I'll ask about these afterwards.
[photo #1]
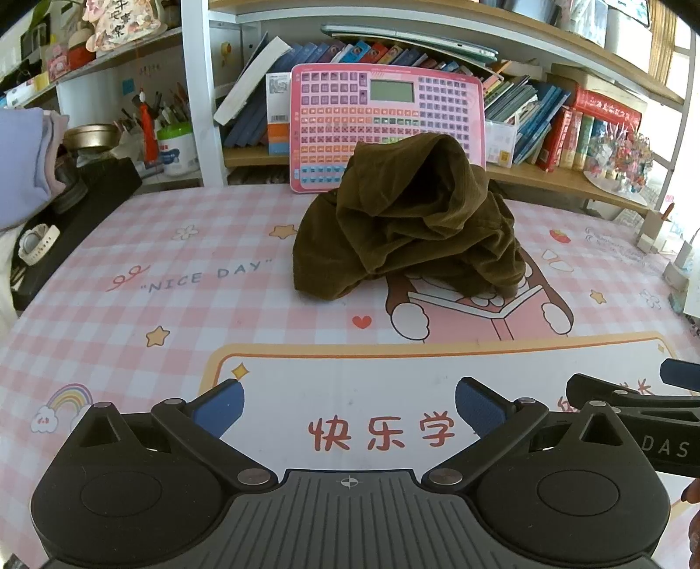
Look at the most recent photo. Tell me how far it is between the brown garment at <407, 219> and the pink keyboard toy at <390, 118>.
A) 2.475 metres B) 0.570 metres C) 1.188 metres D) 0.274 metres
D) 0.274 metres
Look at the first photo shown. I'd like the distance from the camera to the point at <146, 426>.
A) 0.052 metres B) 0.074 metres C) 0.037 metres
B) 0.074 metres
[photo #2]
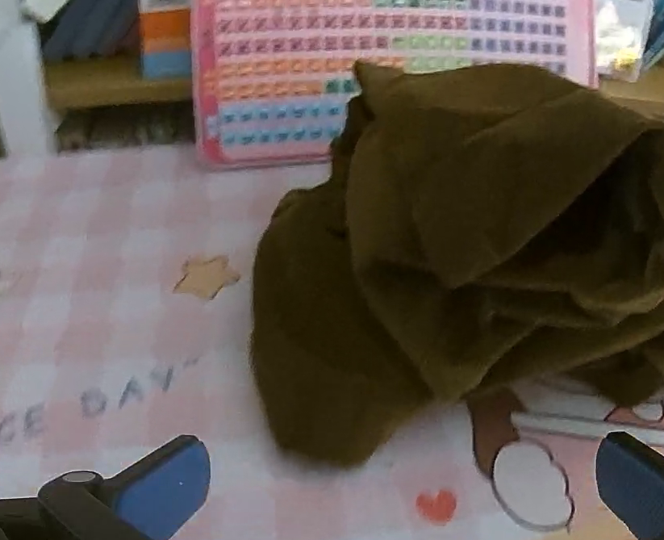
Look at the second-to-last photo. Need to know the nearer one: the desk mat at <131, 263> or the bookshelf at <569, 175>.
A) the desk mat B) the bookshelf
A) the desk mat
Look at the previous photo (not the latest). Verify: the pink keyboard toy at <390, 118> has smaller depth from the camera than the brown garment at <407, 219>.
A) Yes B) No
B) No
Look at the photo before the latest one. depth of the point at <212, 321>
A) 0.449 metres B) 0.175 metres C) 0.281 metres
C) 0.281 metres
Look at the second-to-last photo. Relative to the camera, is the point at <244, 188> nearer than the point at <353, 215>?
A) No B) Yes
A) No
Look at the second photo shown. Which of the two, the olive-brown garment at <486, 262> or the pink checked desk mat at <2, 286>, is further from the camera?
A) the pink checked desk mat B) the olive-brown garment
A) the pink checked desk mat
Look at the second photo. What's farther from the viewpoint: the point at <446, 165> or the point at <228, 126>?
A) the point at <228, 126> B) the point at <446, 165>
A) the point at <228, 126>
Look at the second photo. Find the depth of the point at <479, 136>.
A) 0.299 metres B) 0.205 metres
B) 0.205 metres
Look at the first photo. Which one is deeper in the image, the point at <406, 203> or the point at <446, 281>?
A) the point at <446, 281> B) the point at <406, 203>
A) the point at <446, 281>
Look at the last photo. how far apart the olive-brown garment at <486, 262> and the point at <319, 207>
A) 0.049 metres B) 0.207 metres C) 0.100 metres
C) 0.100 metres
